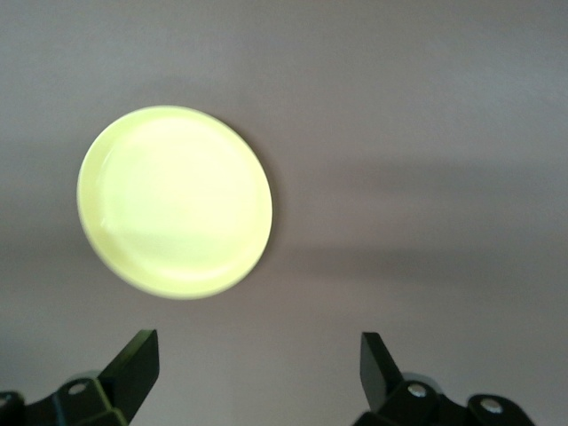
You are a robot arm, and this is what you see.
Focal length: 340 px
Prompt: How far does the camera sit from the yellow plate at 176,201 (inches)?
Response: around 13.2 in

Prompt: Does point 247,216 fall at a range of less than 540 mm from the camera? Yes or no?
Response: yes

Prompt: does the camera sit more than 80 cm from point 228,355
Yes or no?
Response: no

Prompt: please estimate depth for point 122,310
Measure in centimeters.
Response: around 37.5 cm

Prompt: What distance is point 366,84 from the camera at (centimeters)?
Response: around 30.4 cm

